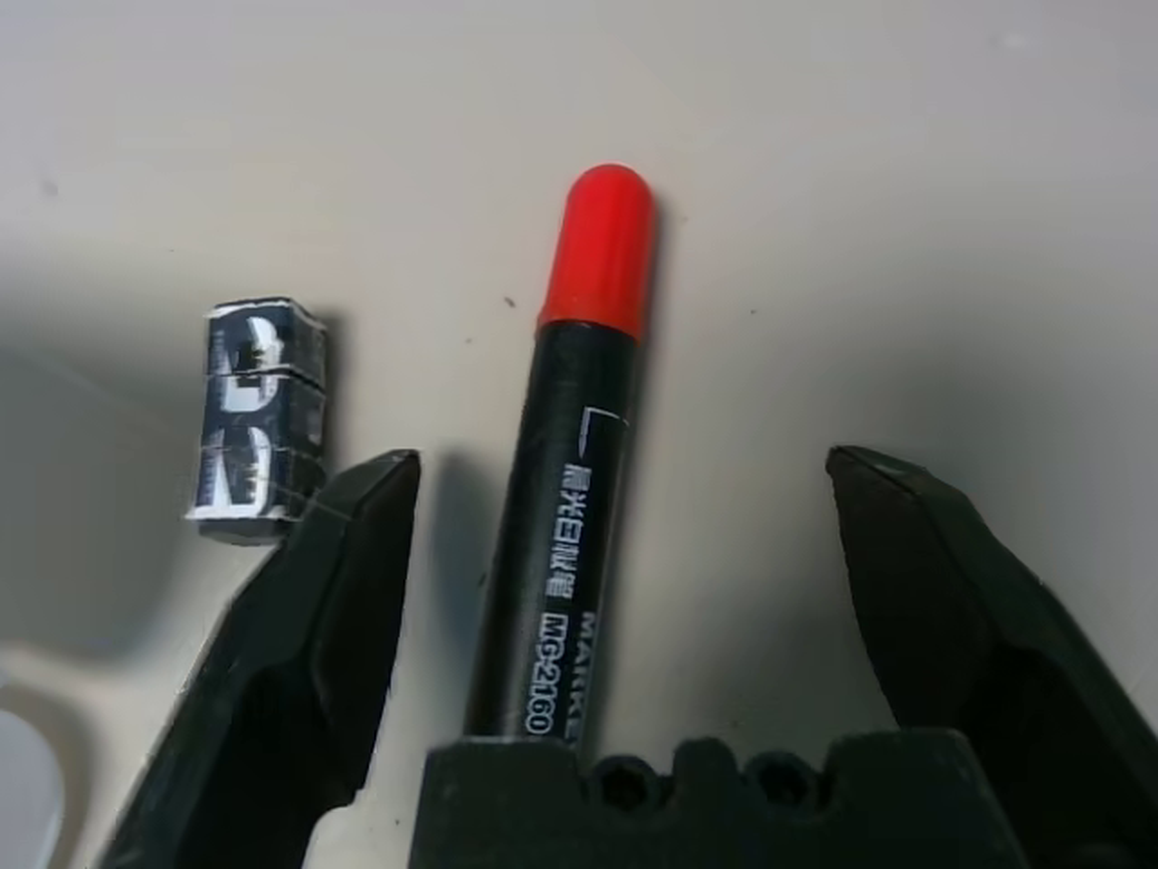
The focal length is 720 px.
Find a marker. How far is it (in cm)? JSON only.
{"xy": [545, 589], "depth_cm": 10.8}
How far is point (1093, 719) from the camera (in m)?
0.067
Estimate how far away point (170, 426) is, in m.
0.141
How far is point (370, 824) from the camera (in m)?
0.119
